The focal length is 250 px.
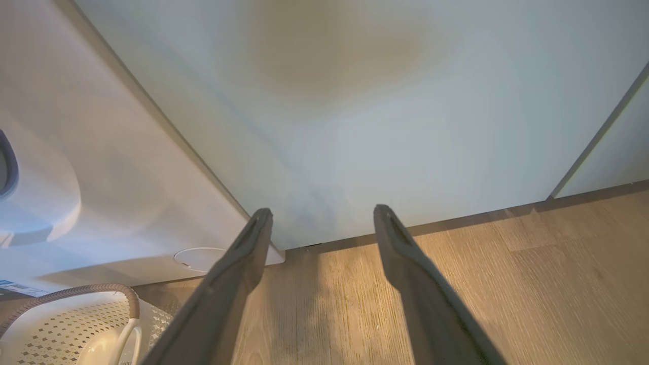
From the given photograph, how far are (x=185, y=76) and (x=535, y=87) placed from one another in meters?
0.281

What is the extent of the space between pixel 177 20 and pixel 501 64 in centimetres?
23.0

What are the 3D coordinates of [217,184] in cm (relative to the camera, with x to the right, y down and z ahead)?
(-11.7, 0.1, 26.9)

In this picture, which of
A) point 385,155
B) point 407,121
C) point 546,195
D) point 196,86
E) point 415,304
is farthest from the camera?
point 546,195

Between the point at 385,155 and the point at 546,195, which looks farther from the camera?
the point at 546,195

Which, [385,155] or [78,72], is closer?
[78,72]

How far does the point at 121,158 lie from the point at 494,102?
34.0cm

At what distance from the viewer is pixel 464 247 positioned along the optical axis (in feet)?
1.405

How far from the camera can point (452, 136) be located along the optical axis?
0.243m

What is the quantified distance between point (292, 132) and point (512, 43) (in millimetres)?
180

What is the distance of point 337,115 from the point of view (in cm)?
21.0

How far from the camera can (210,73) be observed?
0.561ft

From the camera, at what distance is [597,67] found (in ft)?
0.637

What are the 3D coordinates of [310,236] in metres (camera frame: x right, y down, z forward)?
(-0.023, 0.080, 0.376)

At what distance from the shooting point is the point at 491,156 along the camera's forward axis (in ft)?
0.890

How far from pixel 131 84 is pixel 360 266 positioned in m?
0.404

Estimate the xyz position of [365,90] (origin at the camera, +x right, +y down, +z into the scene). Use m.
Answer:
(0.032, -0.073, 0.194)

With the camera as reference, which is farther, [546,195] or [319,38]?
[546,195]

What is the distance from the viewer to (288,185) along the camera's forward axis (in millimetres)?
275

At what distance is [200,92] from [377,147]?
6.34 inches

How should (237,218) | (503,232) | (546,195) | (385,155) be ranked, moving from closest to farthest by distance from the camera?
(385,155) < (237,218) < (546,195) < (503,232)

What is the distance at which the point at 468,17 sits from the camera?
0.521ft

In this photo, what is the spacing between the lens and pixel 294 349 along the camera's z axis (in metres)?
0.388
